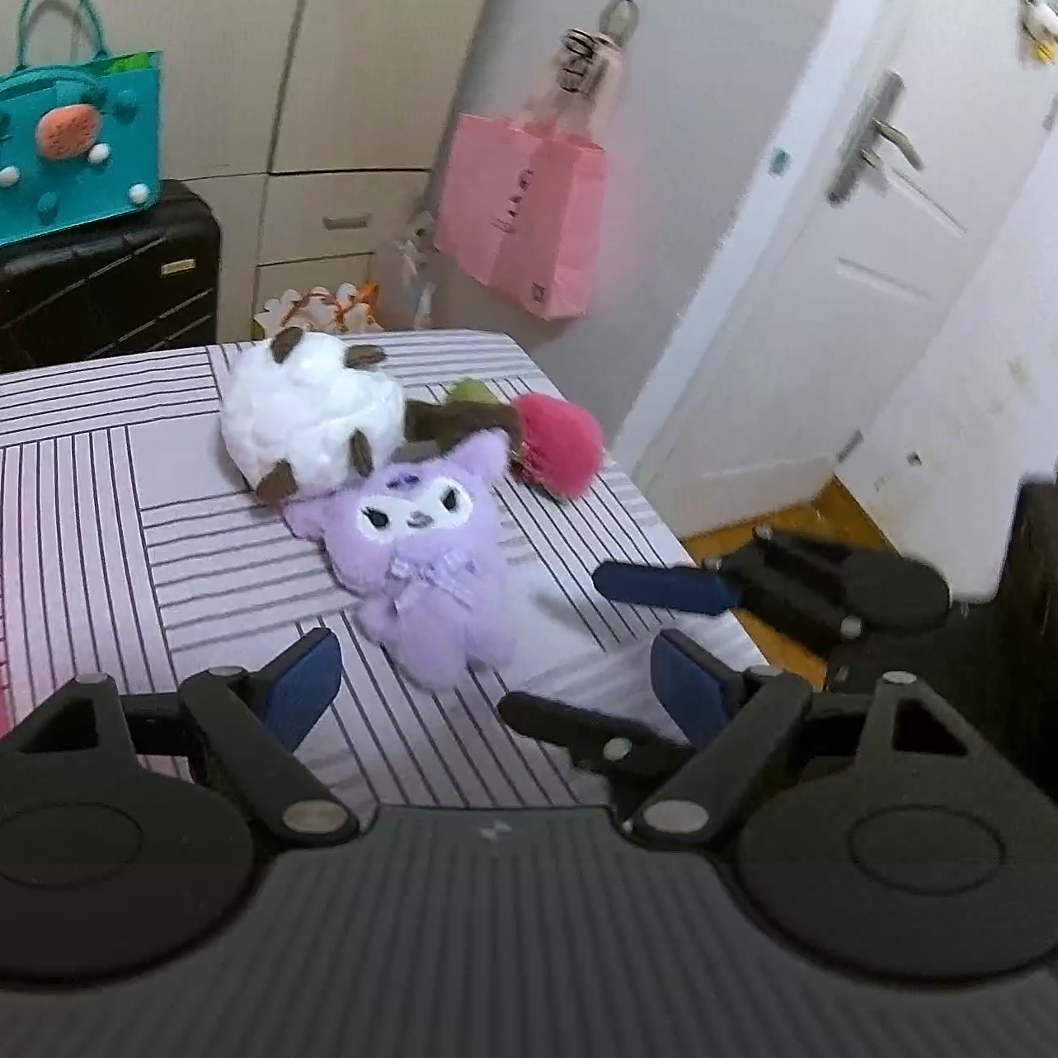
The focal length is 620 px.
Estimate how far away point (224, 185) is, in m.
0.845
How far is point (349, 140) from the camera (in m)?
0.920
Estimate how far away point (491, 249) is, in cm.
88.7
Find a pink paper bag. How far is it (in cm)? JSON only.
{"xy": [524, 189], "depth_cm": 81.6}
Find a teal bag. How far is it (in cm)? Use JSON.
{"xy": [56, 148], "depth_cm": 47.1}
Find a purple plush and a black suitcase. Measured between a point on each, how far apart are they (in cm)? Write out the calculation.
Purple plush: at (409, 538), depth ≈ 23.9 cm
Black suitcase: at (124, 285), depth ≈ 65.4 cm
Gap across the image ≈ 51.9 cm
Depth gap = 65.4 − 23.9 = 41.5 cm
Distance = √(gap across the image² + depth gap²) = √(51.9² + 41.5²) = 66.5 cm
